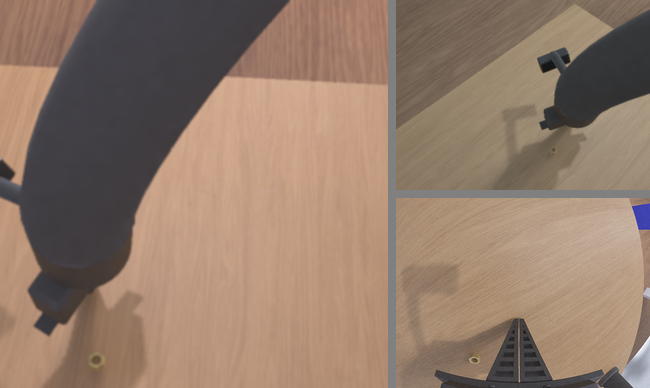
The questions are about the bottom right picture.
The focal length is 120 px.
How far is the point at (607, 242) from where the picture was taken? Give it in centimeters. approx. 12.7 centimeters
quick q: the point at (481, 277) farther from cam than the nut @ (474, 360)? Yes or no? no
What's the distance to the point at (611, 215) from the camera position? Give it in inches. approx. 4.6 inches
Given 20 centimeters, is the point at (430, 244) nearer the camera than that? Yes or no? yes
